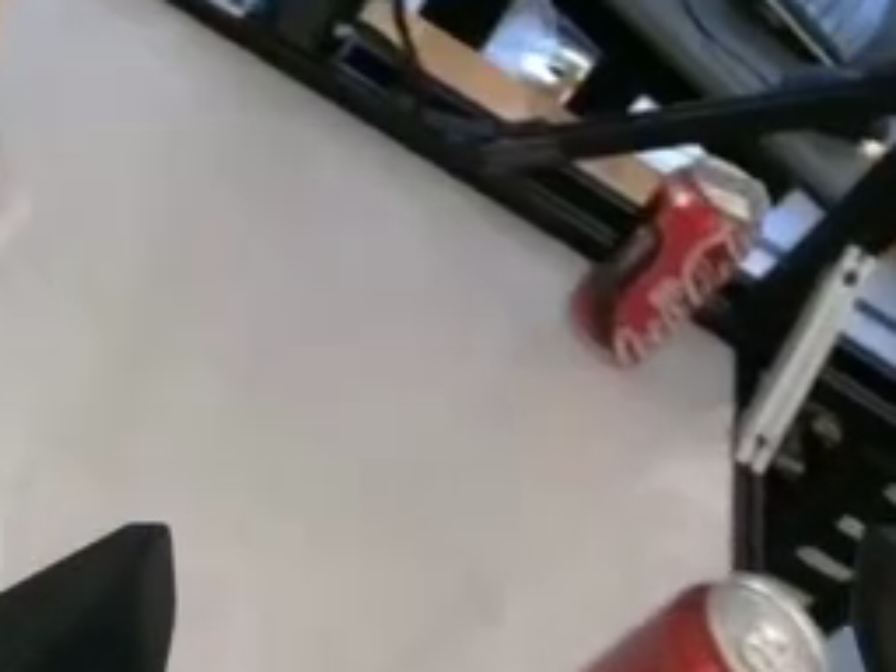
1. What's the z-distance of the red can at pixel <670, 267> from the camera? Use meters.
0.640 m
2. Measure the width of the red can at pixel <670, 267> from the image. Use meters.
0.056 m
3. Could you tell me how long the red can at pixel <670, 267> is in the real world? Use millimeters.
110 mm
